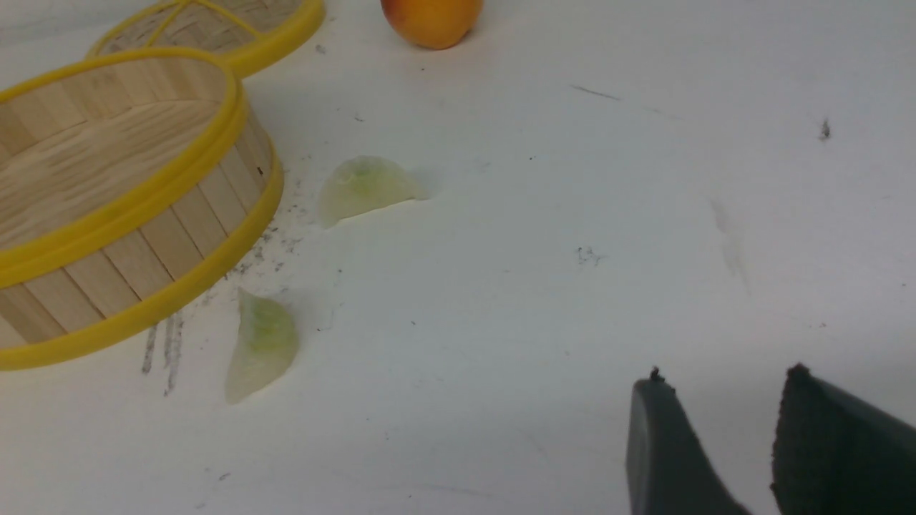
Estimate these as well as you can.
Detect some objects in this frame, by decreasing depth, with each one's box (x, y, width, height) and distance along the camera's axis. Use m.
1. round bamboo steamer basket: [0, 47, 283, 323]; 0.397 m
2. pale green vegetable slice: [318, 156, 109, 72]; 0.369 m
3. pale green vegetable slice: [225, 288, 74, 116]; 0.296 m

